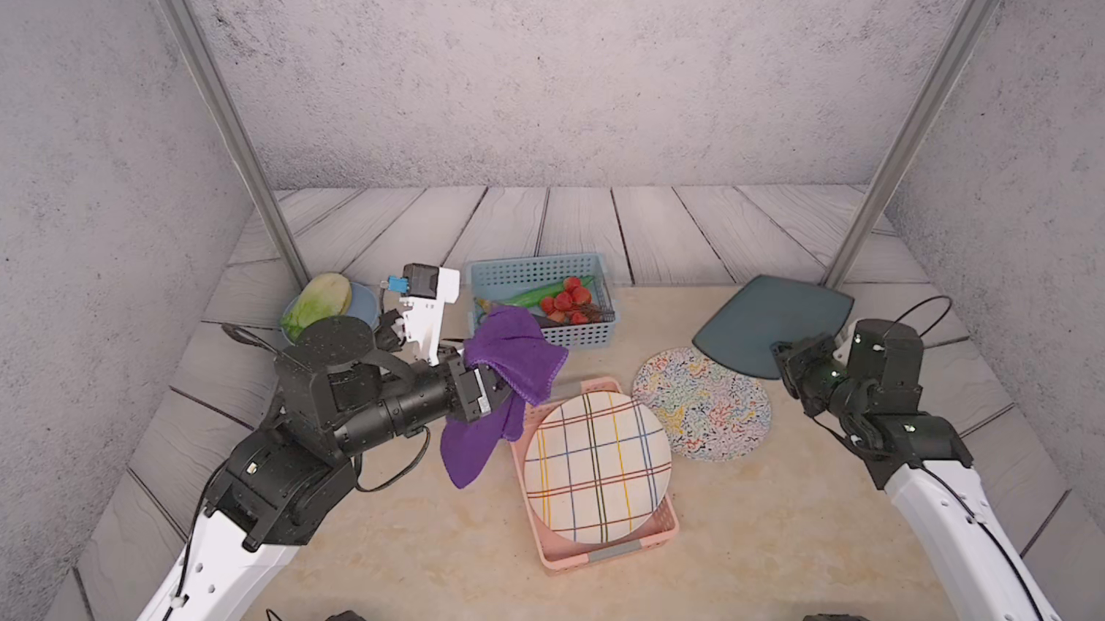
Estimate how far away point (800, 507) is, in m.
0.913
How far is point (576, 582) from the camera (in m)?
0.836
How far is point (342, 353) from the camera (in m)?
0.408
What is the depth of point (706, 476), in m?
0.949
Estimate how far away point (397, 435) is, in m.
0.491
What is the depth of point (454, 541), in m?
0.886
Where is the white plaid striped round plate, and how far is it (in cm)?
(598, 467), 90.5 cm
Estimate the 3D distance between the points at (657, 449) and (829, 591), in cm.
32.5
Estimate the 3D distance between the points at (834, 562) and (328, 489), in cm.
79.1
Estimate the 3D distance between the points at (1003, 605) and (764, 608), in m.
0.440
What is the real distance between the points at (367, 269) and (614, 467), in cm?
71.0
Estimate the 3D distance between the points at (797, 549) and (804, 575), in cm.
3.8
